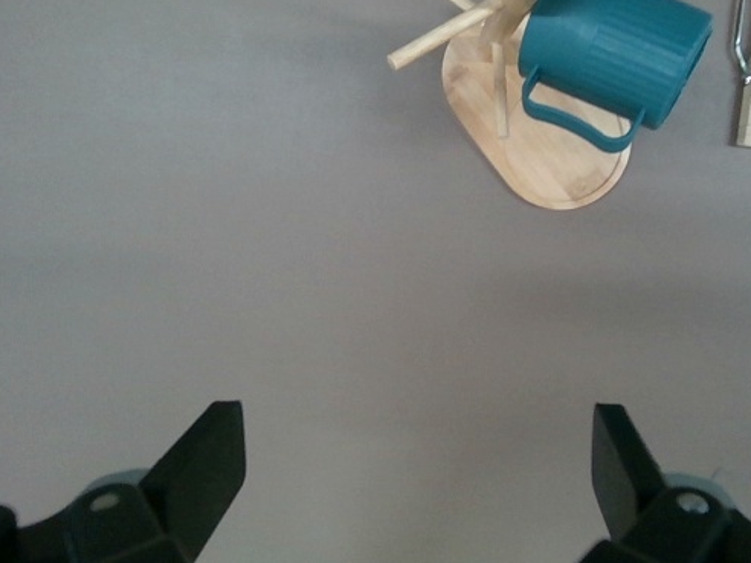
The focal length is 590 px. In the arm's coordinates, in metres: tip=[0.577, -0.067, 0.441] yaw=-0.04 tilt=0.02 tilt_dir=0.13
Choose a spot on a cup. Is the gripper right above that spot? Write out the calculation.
Cup: pixel (611, 41)
Where the gripper would land: (436, 239)
Offset right in the picture ~ 0.107 m
Offset up in the picture ~ 0.147 m
Picture right, in the arm's axes = (cos(yaw), sin(yaw)) = (cos(-0.04), sin(-0.04)) = (0.999, -0.040)
Picture up, in the arm's axes = (-sin(yaw), cos(yaw)) = (0.040, 0.999)
Move = offset right * picture right + offset up * picture up = 0.107 * (0.999, -0.040) + 0.147 * (0.040, 0.999) = (0.113, 0.143) m
Goal = tip + move = (0.577, -0.067) + (0.113, 0.143) = (0.690, 0.076) m
Distance to move = sqrt(0.113**2 + 0.143**2) = 0.182 m
Lined up (within 0.02 m)? 0.182 >= 0.02, so no
